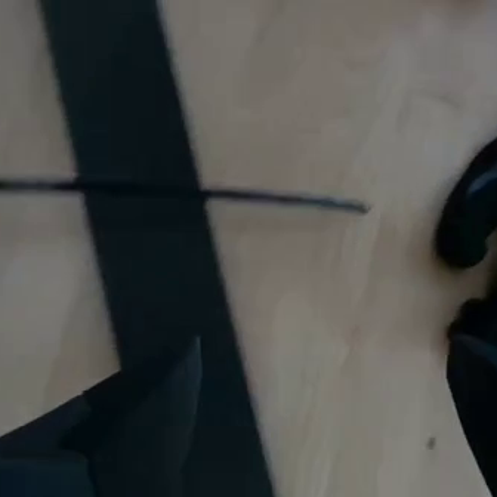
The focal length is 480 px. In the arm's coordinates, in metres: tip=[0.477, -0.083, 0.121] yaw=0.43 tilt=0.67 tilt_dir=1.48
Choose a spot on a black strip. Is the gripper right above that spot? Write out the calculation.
Black strip: pixel (160, 271)
Spot straight below the gripper: (201, 359)
Error right in the image ≈ -0.021 m
Error up in the image ≈ 0.038 m
Image right, in the arm's axes = (cos(yaw), sin(yaw)) = (cos(0.43), sin(0.43)) = (0.909, 0.417)
Image up, in the arm's axes = (-sin(yaw), cos(yaw)) = (-0.417, 0.909)
Move = error right * image right + error up * image up = -0.021 * (0.909, 0.417) + 0.038 * (-0.417, 0.909) = (-0.035, 0.026) m
Target = tip + move = (0.477, -0.083) + (-0.035, 0.026) = (0.442, -0.057) m
Distance to move = sqrt((-0.035)^2 + 0.026^2) = 0.044 m
Lined up (within 0.02 m)? 0.044 >= 0.02, so no
